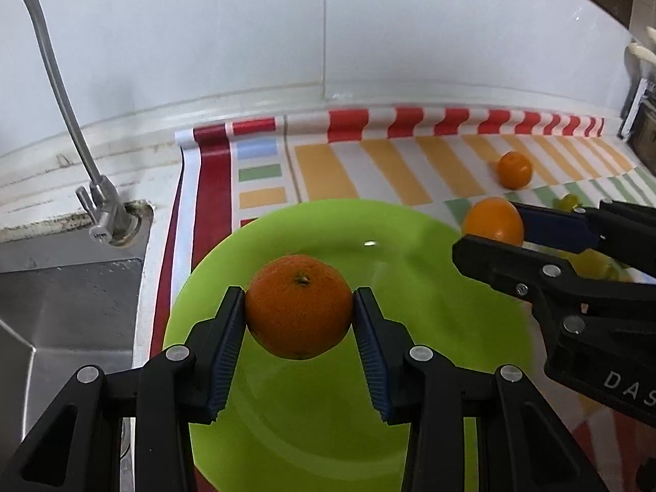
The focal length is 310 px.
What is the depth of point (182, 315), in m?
0.168
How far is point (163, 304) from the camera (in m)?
0.196
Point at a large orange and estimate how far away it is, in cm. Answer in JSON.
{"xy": [297, 300], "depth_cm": 9.9}
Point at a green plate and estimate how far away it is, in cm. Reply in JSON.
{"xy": [300, 449], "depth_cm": 12.6}
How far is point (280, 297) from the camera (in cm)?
10.0
